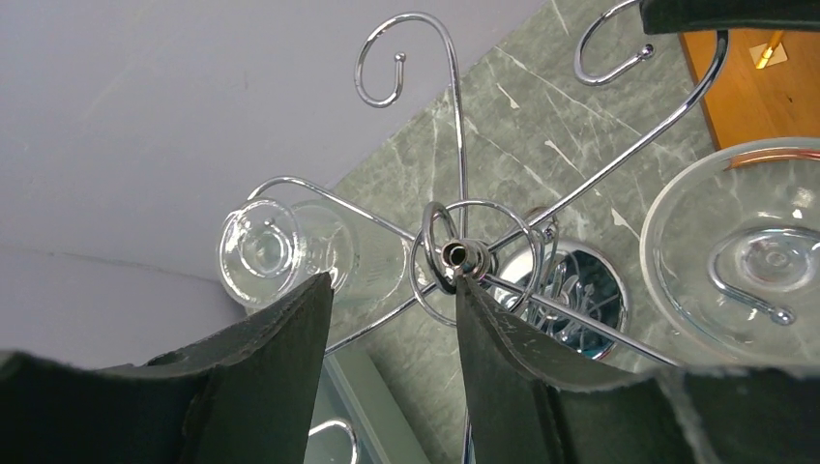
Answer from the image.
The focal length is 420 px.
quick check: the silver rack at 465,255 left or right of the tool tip right
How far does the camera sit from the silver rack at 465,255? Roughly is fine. 17 cm
